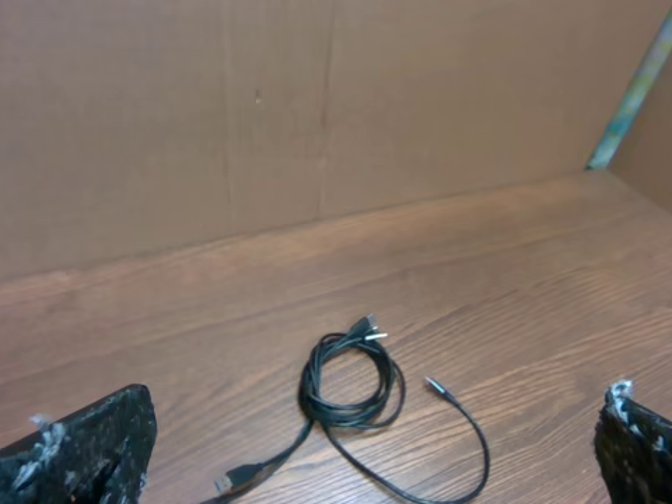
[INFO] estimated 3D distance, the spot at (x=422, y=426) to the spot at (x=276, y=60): 19.4 in
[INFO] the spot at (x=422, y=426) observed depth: 20.6 in
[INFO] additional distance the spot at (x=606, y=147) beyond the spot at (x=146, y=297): 14.6 in
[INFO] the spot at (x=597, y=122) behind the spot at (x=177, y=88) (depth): 14.3 in
